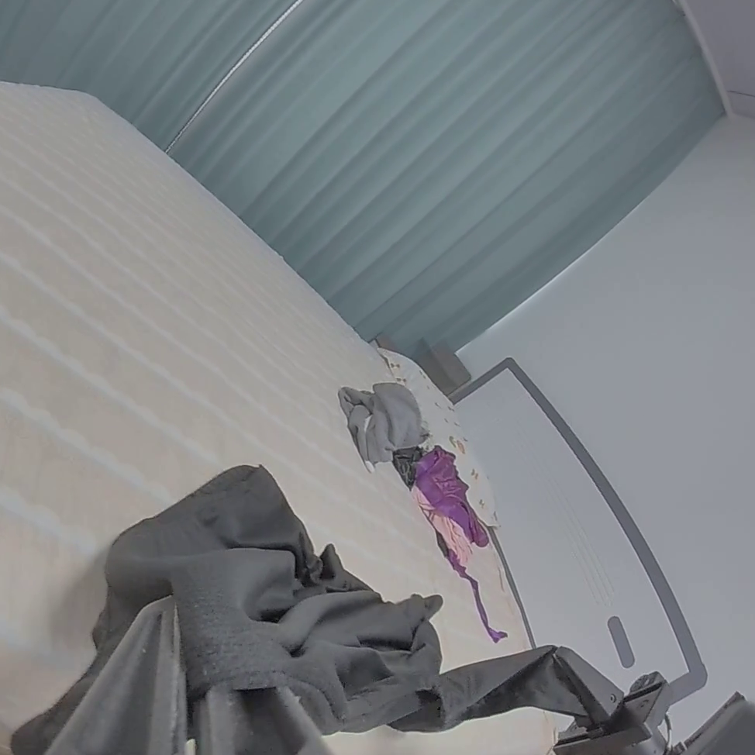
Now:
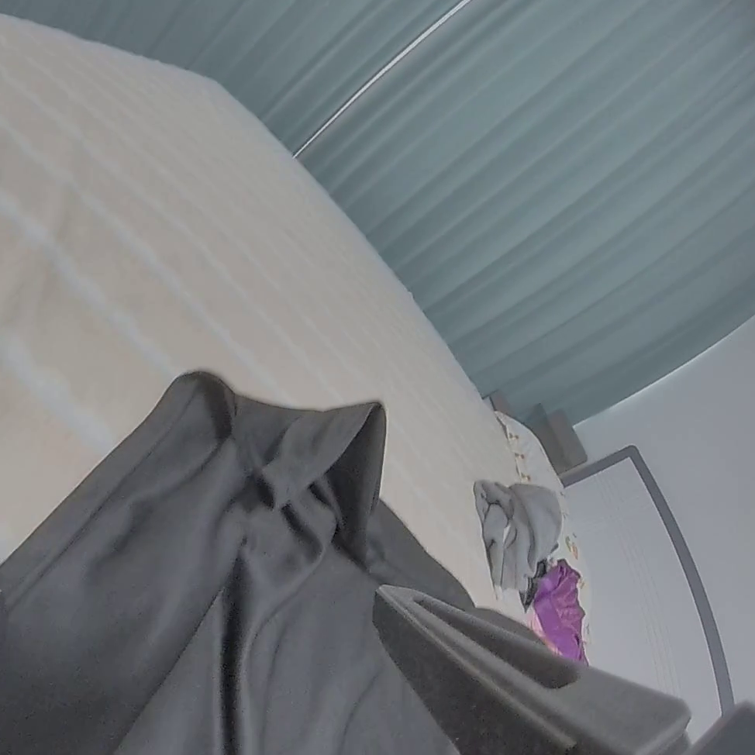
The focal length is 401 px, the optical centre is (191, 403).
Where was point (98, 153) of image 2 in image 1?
[3, 177]
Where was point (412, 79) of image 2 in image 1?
[267, 70]
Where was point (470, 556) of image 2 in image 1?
[334, 436]
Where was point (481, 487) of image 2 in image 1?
[345, 393]
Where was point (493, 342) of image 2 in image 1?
[371, 290]
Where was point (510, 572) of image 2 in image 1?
[373, 448]
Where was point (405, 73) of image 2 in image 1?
[259, 66]
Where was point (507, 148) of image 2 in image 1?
[356, 119]
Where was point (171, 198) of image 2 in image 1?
[57, 201]
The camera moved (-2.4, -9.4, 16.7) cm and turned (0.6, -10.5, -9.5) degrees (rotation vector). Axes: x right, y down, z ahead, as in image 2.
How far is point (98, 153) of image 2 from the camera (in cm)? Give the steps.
Same point in image 1: (3, 177)
Lens distortion: too large to triangulate
Depth ≈ 33.4 cm
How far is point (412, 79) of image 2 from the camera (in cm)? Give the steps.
Same point in image 1: (267, 70)
Lens distortion: too large to triangulate
Depth ≈ 100.6 cm
